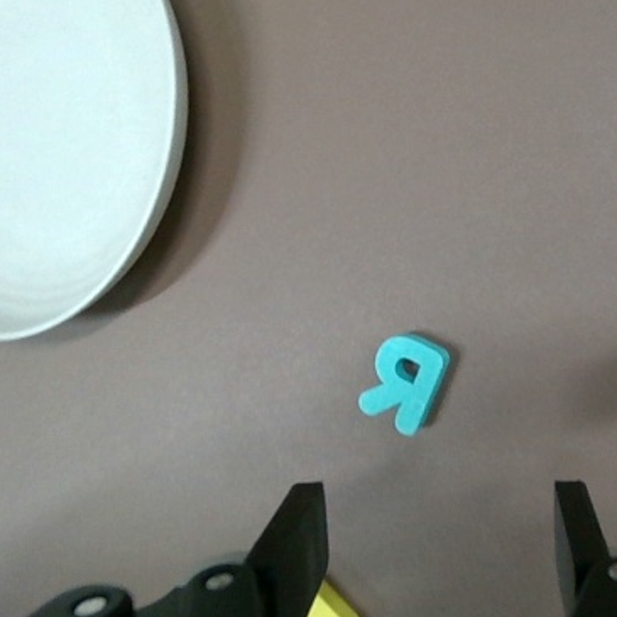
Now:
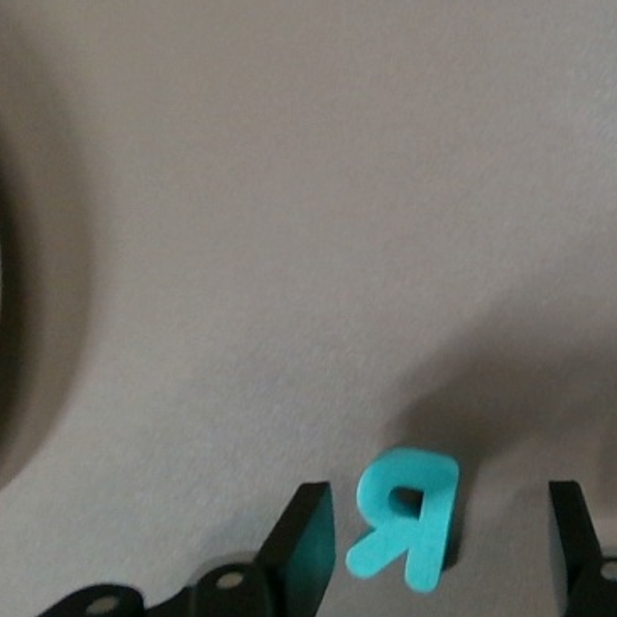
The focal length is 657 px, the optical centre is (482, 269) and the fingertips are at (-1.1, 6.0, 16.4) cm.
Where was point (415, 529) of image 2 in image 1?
[409, 390]
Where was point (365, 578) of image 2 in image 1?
[369, 416]
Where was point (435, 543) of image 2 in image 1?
[420, 403]
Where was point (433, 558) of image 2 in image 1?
[417, 413]
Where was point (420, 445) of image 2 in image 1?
[425, 335]
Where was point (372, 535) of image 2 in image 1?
[380, 386]
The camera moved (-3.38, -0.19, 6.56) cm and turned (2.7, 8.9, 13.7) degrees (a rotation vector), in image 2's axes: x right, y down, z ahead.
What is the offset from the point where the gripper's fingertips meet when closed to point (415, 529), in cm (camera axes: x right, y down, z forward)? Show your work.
Same point in image 1: (409, 390)
Lens distortion: small
Corrected for the turn = (409, 390) rotated by (-2.7, -8.9, -13.7) degrees = (339, 453)
Shift in x = 339 - 415 = -76 px
Pixels from centre = 339 - 482 = -143 px
Depth = (focal length × move right - pixels from centre × move ahead) / shift = (657 × (-3.38) - (-143) × 6.56) / (-76) = (-2220.66 - (-938.08)) / (-76) = -1282.58 / (-76) = 16.9 cm
Right of the camera = (x - centre x) × depth / focal length = (415 - 482) × 16.9 / 657 = -1.7 cm
Down from the camera = (y - centre y) × depth / focal length = (529 - 269) × 16.9 / 657 = 6.7 cm
Offset = (right, down, depth) - fingertips = (-1.7, 6.7, 16.9) - (-1.1, 6.0, 16.4) = (-0.6, 0.7, 0.5) cm
Between the fingers? yes
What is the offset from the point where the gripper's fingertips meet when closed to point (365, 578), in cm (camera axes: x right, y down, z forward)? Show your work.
Same point in image 1: (369, 416)
Lens distortion: small
Corrected for the turn = (369, 416) rotated by (-2.7, -8.9, -13.7) degrees = (303, 491)
Shift in y = 491 - 578 = -87 px
Pixels from centre = 491 - 269 = 222 px
Depth = (focal length × move down - pixels from centre × move ahead) / shift = (657 × (-0.19) - 222 × 6.56) / (-87) = (-124.83 - 1456.32) / (-87) = -1581.15 / (-87) = 18.2 cm
Right of the camera = (x - centre x) × depth / focal length = (365 - 482) × 18.2 / 657 = -3.2 cm
Down from the camera = (y - centre y) × depth / focal length = (578 - 269) × 18.2 / 657 = 8.6 cm
Offset = (right, down, depth) - fingertips = (-3.2, 8.6, 18.2) - (-1.1, 6.0, 16.4) = (-2.1, 2.6, 1.8) cm
Between the fingers? no
